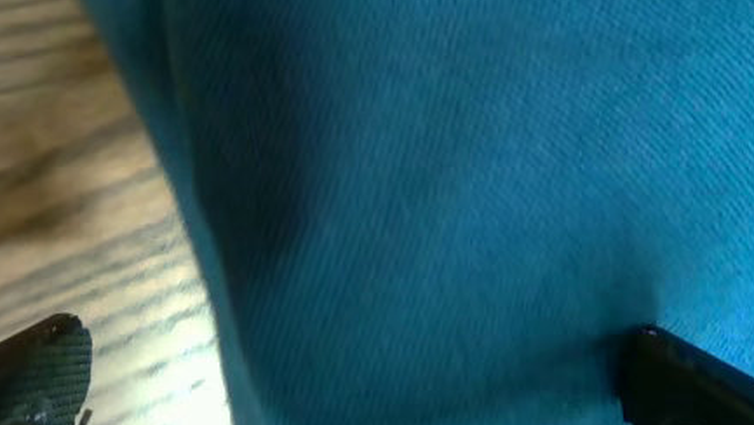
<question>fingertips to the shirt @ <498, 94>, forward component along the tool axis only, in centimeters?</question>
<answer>1.1</answer>
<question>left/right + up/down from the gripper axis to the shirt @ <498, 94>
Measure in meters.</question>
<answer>0.022 to the right; 0.041 up</answer>
